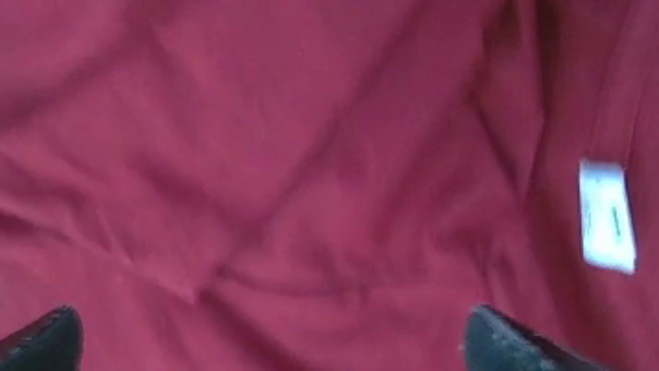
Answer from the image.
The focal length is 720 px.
Prompt: Judging by the image, which way, down or up, should the white neck label go to reach the red cloth @ x=261, y=98?
Response: up

Prompt: Horizontally, relative to the white neck label, is the red cloth @ x=261, y=98 left or right in the picture?
Response: left

Prompt: Please say whether the white neck label is too wide for gripper fingers that open to 0.03 metres. True or false?
Response: false

